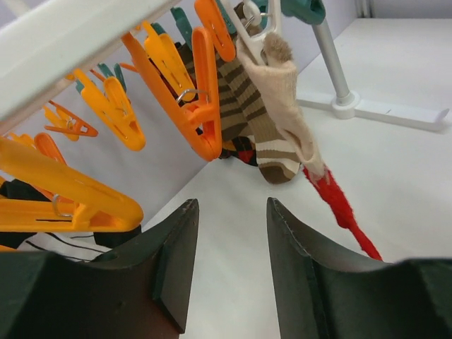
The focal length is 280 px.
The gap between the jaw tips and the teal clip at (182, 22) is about 279 mm.
